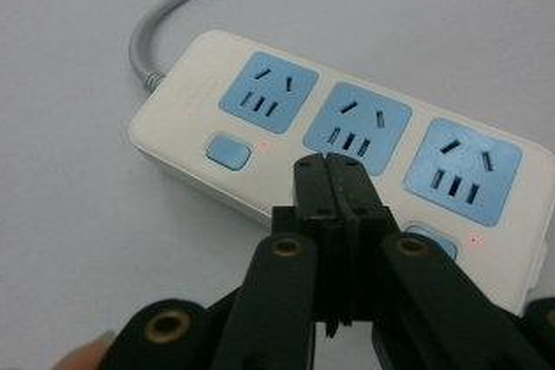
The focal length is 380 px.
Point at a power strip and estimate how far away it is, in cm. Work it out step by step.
Pixel: (249, 108)
Edge pixels: (151, 95), (544, 233)
Size in the image = √((544 - 151)² + (233 - 95)²) = 417 px
True size ≈ 16.5 cm
Depth = focal length × true size / size in the image = 380 × 16.5 / 417 = 15.0 cm
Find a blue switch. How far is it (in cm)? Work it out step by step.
Pixel: (228, 152)
Edge pixels: (221, 165), (234, 139)
Size in the image = √((234 - 221)² + (165 - 139)²) = 29 px
True size ≈ 1.2 cm
Depth = focal length × true size / size in the image = 380 × 1.2 / 29 = 15.7 cm
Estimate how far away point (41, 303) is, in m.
0.169
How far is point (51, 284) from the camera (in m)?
0.173
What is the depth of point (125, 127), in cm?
20.5
